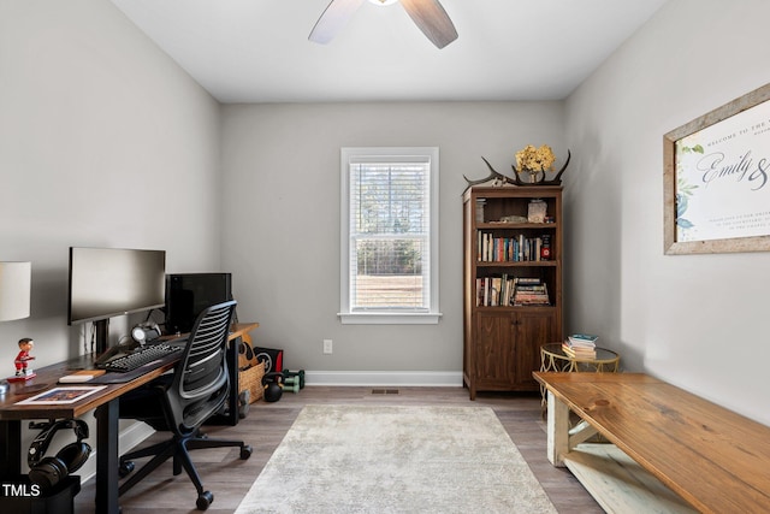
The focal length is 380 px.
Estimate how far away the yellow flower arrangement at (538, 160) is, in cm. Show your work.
Opposite edges: (515, 158), (555, 158)
Actual span ≈ 34.1 cm
Span in pixels = 555 − 515 = 40 px
Distance from the camera = focal length × actual span / span in pixels = 380 × 34.1 / 40 = 323.9 cm
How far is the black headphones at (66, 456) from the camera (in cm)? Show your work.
Opposite edges: (51, 422), (51, 489)
Actual span ≈ 27.1 cm
Span in pixels = 489 − 422 = 67 px
Distance from the camera = focal length × actual span / span in pixels = 380 × 27.1 / 67 = 153.7 cm
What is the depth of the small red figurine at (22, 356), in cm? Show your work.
Opposite edges: (26, 337), (22, 379)
Actual span ≈ 17.6 cm
Span in pixels = √((26 − 22)² + (379 − 337)²) = 42 px
Distance from the camera = focal length × actual span / span in pixels = 380 × 17.6 / 42 = 159.2 cm
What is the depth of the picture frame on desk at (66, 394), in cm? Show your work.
Opposite edges: (15, 404), (107, 386)
Actual span ≈ 35.2 cm
Span in pixels = √((107 − 15)² + (404 − 386)²) = 94 px
Distance from the camera = focal length × actual span / span in pixels = 380 × 35.2 / 94 = 142.3 cm
